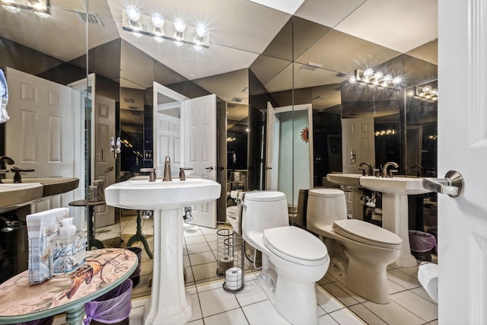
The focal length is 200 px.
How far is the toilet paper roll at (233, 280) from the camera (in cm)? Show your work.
Edges: (233, 267), (233, 290)
Physical size ≈ 19.8 cm
Size in the image = 290 - 267 = 23 px
Distance = focal length · physical size / size in the image = 200 · 19.8 / 23 = 172.2 cm
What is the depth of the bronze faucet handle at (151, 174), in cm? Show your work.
Edges: (139, 170), (155, 170)
Physical size ≈ 12.3 cm
Size in the image = 155 - 139 = 16 px
Distance = focal length · physical size / size in the image = 200 · 12.3 / 16 = 153.8 cm
